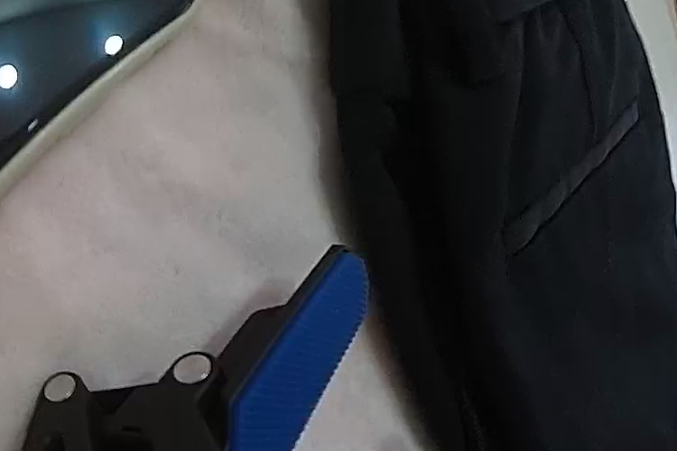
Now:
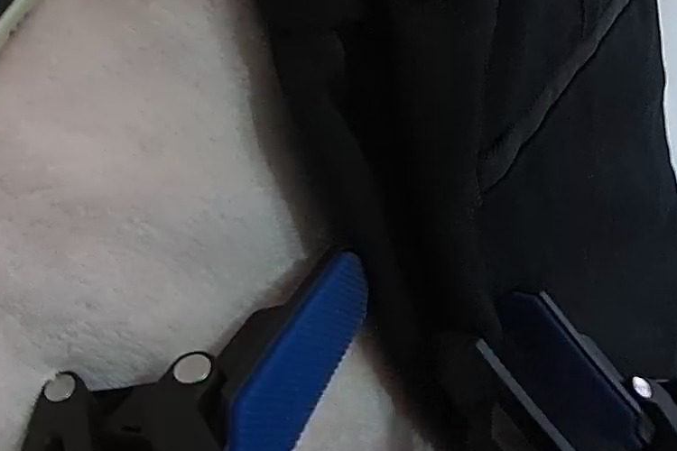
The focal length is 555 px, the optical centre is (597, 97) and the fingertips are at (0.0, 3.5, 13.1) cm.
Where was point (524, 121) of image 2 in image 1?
[542, 203]
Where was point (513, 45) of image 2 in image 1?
[533, 140]
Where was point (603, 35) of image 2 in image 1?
[613, 145]
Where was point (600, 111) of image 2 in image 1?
[615, 214]
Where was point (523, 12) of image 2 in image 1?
[541, 115]
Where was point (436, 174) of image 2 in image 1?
[469, 230]
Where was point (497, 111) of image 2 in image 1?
[520, 190]
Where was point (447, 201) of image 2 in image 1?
[477, 255]
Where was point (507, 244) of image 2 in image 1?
[528, 311]
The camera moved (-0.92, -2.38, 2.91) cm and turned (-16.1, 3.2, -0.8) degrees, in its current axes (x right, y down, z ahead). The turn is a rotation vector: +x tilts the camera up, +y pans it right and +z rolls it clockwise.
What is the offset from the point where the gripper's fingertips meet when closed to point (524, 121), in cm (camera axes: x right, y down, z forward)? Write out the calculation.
In image 1: (542, 203)
Lens distortion: small
With the camera's turn undone = (542, 203) rotated by (16.1, -3.2, 0.8) degrees = (511, 45)
Disparity in y = 45 - 121 = -76 px
Pixels from centre = 45 - 97 = -52 px
Depth = (focal length · move down - pixels from centre · move ahead) / disparity = (555 · (-2.38) - (-52) · 2.91) / (-76) = (-1320.9 - (-151.32)) / (-76) = -1169.58 / (-76) = 15.4 cm
Right of the camera = (x - centre x) · depth / focal length = (524 - 597) · 15.4 / 555 = -2.0 cm
Down from the camera = (y - centre y) · depth / focal length = (121 - 97) · 15.4 / 555 = 0.7 cm
Offset = (right, down, depth) - fingertips = (-2.0, 0.7, 15.4) - (0.0, 3.5, 13.1) = (-2.0, -2.8, 2.3) cm
If I closed now, would that point be between the fingertips? no
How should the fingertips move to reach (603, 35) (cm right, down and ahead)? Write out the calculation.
In image 1: (613, 145)
Lens distortion: small
With the camera's turn undone = (613, 145) rotated by (16.1, -3.2, 0.8) degrees = (582, -12)
Disparity in y = -12 - 35 = -47 px
Pixels from centre = -12 - 97 = -109 px
Depth = (focal length · move down - pixels from centre · move ahead) / disparity = (555 · (-2.38) - (-109) · 2.91) / (-47) = (-1320.9 - (-317.19)) / (-47) = -1003.71 / (-47) = 21.4 cm
Right of the camera = (x - centre x) · depth / focal length = (603 - 597) · 21.4 / 555 = 0.2 cm
Down from the camera = (y - centre y) · depth / focal length = (35 - 97) · 21.4 / 555 = -2.4 cm
Offset = (right, down, depth) - fingertips = (0.2, -2.4, 21.4) - (0.0, 3.5, 13.1) = (0.2, -5.9, 8.3) cm
If I closed now, would that point be between the fingertips? no
